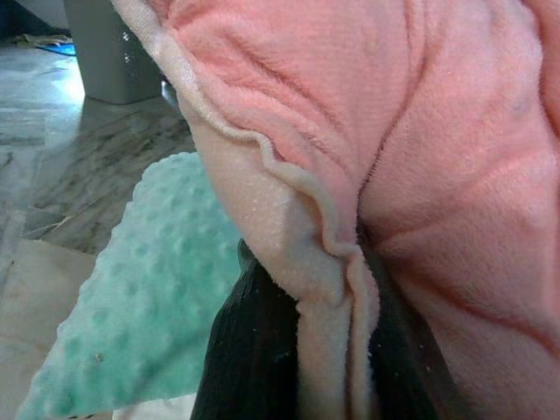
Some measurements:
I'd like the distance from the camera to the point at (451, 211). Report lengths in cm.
Looks like 7.6 centimeters.
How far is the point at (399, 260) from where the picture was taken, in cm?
I'd say 8.3 centimeters.
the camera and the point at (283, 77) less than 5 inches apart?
Yes
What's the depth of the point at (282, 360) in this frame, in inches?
Approximately 2.2 inches.
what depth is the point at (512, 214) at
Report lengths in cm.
I'd say 7.3 centimeters.
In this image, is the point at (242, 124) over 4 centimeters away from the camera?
Yes
